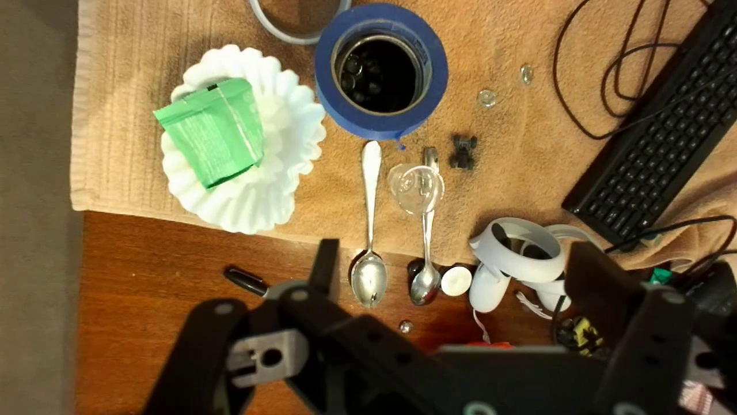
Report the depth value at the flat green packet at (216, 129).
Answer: Its depth is about 38 centimeters.
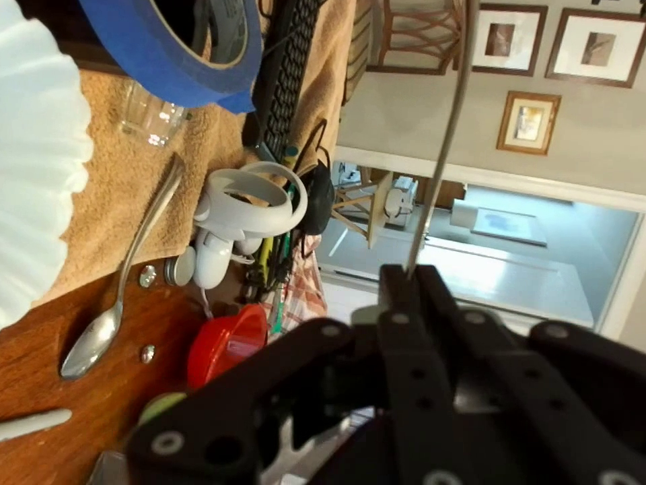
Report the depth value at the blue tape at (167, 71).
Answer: Its depth is about 22 centimeters.
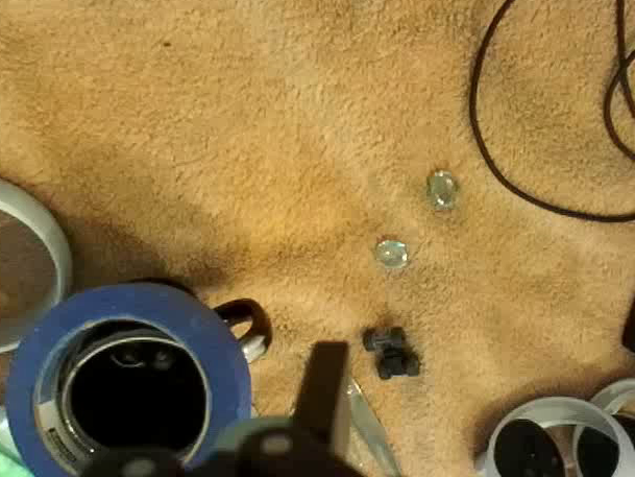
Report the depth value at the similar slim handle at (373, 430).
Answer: Its depth is about 49 centimeters.
